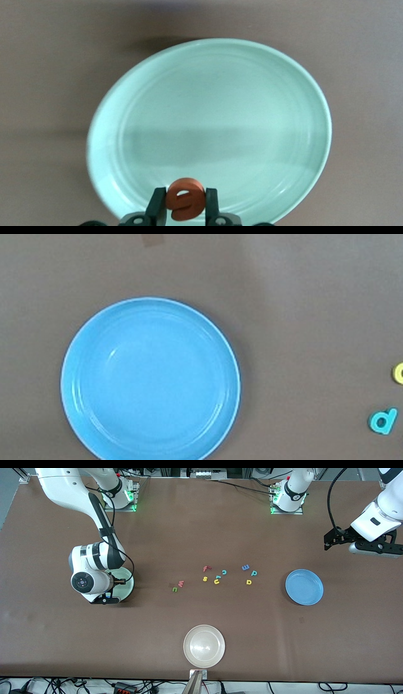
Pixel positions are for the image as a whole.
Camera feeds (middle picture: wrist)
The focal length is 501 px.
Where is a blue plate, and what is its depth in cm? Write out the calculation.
Pixel: (150, 385)
Edge pixels: (61, 385), (241, 385)
Size in pixels = 241 − 61 = 180 px
True size ≈ 20.0 cm
Distance = focal length × true size ÷ size in pixels = 501 × 20.0 ÷ 180 = 55.7 cm
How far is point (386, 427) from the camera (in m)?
0.567
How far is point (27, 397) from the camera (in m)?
0.580
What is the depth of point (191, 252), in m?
0.557
